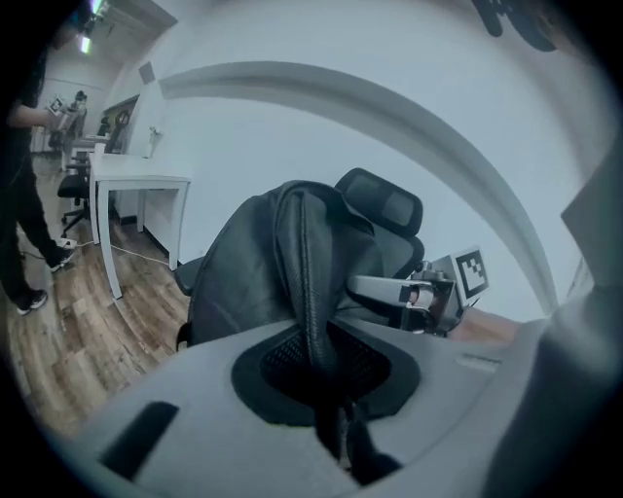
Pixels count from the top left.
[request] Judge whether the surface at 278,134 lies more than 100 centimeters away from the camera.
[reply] No
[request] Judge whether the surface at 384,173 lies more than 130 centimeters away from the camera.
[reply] No
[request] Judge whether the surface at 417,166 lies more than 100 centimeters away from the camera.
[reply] No
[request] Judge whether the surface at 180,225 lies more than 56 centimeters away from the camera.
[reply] Yes
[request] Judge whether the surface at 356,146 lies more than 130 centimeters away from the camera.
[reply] No
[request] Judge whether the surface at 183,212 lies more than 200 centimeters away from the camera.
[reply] No
